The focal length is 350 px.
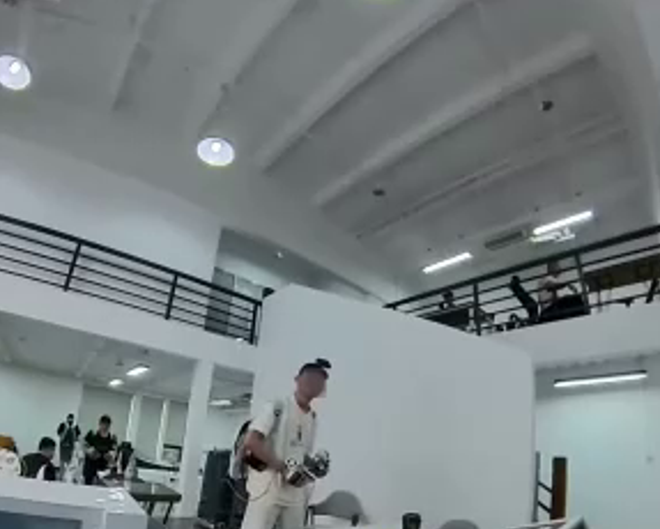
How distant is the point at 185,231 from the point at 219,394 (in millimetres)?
2870

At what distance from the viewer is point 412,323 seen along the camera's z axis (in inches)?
131.69

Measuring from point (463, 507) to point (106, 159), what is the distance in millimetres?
6117

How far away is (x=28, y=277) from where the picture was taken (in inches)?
137.80

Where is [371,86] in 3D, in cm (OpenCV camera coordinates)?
(60.0, -245.8, 489.5)

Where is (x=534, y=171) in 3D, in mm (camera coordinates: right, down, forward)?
(3371, -1670, 5748)

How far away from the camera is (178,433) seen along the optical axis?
219.90 inches

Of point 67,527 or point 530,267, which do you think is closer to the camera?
point 67,527

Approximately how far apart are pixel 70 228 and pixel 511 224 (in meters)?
7.443

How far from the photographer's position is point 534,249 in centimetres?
683.5

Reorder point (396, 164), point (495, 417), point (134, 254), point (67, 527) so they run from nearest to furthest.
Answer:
1. point (67, 527)
2. point (495, 417)
3. point (134, 254)
4. point (396, 164)

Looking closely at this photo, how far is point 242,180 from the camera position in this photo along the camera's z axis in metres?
6.089

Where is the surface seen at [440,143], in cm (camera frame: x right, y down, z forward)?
(169.1, -188.8, 554.1)

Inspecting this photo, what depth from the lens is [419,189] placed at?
6.300 metres

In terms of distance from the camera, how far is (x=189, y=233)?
522.1cm

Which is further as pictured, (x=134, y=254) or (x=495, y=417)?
(x=134, y=254)

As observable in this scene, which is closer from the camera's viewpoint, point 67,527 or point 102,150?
point 67,527

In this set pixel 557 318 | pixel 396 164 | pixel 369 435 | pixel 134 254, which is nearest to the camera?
pixel 369 435

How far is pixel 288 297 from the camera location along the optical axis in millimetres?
4792

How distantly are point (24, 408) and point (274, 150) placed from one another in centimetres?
618.7

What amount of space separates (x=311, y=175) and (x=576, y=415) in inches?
208.84

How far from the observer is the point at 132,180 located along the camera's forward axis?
4.917 metres

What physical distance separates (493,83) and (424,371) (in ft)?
12.968
